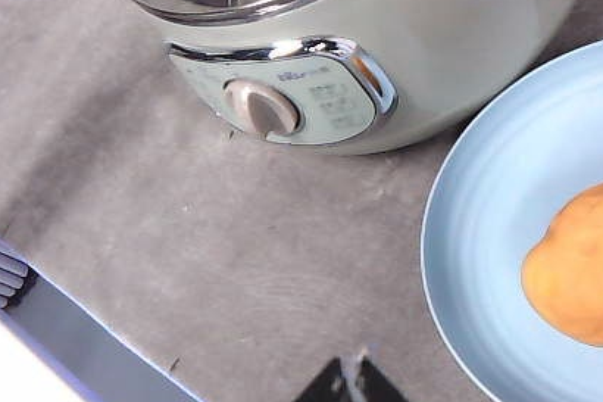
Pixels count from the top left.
[request] Please report the distance between the lens and the knob @ (265, 112).
Options: 0.325 metres | 0.963 metres | 0.559 metres | 0.189 metres
[reply] 0.325 metres
[request] Jaw opening for the knob @ (265, 112)?
Options: 0.018 metres | 0.083 metres | 0.008 metres | 0.039 metres
[reply] 0.039 metres
